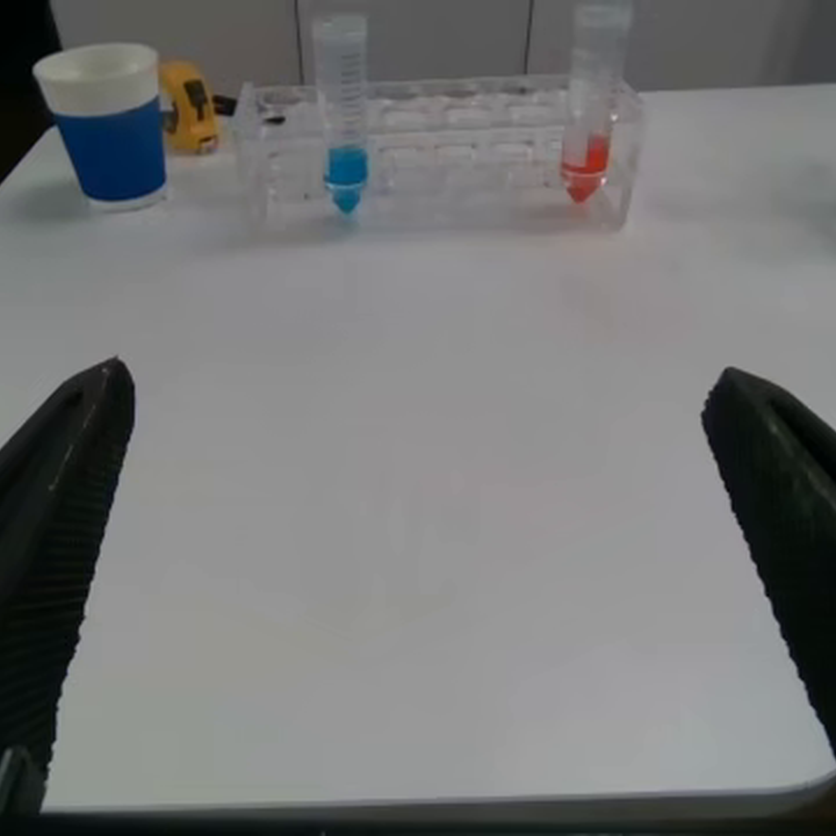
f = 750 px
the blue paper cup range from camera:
45 centimeters
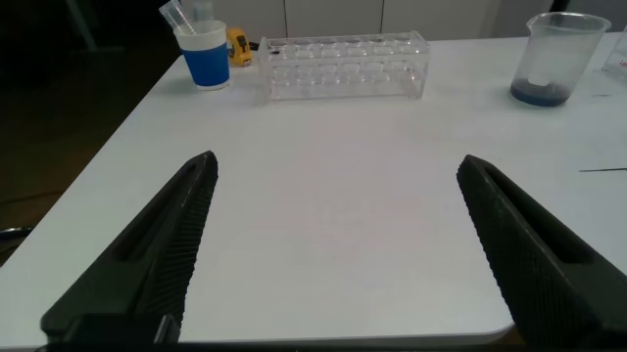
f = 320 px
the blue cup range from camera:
47 centimeters
